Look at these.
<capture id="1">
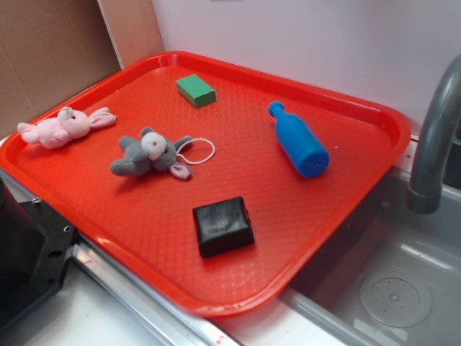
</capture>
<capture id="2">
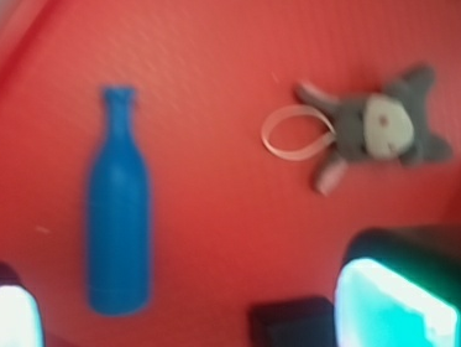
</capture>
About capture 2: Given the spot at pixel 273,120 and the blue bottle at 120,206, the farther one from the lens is the spot at pixel 273,120.
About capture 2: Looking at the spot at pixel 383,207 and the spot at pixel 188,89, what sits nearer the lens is the spot at pixel 188,89.
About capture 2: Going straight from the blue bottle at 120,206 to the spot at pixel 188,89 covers 0.073 metres.
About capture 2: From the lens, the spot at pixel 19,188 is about 0.197 metres away.
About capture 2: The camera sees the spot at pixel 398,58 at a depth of 0.255 metres.
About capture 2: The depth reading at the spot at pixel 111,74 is 0.205 metres.
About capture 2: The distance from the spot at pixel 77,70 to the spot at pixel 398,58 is 0.192 metres.
